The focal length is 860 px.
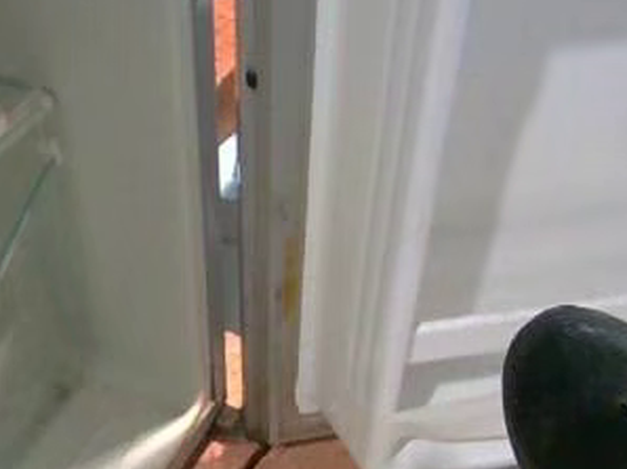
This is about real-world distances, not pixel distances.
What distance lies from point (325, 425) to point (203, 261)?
17.9 centimetres

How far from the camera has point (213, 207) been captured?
48.0 centimetres

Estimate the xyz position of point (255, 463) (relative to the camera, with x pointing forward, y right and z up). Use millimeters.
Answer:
(624, -42, -170)

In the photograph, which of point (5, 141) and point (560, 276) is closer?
point (5, 141)

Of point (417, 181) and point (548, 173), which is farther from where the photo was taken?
point (548, 173)

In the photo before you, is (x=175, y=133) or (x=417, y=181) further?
(x=175, y=133)

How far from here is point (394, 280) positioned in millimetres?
407

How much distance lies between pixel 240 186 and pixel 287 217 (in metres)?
0.030

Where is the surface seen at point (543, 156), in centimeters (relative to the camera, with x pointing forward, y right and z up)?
(48.0, 11.9, 3.9)

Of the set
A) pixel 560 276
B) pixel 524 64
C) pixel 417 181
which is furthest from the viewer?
pixel 560 276

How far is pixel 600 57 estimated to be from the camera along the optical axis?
1.461ft

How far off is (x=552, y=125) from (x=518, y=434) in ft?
1.267

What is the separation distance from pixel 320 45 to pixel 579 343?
30.9 cm

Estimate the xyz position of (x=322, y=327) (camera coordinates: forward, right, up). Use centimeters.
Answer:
(48.9, 0.5, -5.3)

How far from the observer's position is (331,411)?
52.5 cm

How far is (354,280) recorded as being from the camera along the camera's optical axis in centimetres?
42.9

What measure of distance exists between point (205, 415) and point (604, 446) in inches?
20.67

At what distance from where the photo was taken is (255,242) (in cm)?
48.3

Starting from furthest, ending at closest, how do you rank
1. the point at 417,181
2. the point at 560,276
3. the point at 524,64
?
1. the point at 560,276
2. the point at 524,64
3. the point at 417,181

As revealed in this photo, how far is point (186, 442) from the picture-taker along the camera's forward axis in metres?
0.572

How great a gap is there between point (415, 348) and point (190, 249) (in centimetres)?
14.5

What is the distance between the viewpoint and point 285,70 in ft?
1.334

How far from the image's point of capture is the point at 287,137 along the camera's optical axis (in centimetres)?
43.1
